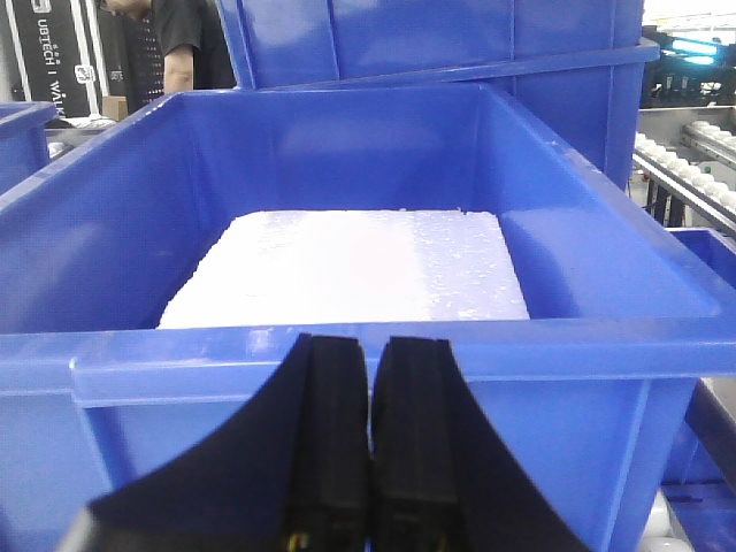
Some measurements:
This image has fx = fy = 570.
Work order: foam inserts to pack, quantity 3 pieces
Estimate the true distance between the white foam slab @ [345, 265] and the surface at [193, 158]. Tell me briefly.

Best guess: 28.0 cm.

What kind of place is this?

An industrial workspace or factory

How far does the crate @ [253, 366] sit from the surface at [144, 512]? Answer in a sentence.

I'd say 13.1 cm.

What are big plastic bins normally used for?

They are used for storing and moving goods.

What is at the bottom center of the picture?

It is a pair of black gripper fingers.

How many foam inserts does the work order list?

The work order lists 3 pieces.

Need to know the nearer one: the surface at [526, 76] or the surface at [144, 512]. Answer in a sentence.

The surface at [144, 512] is closest.

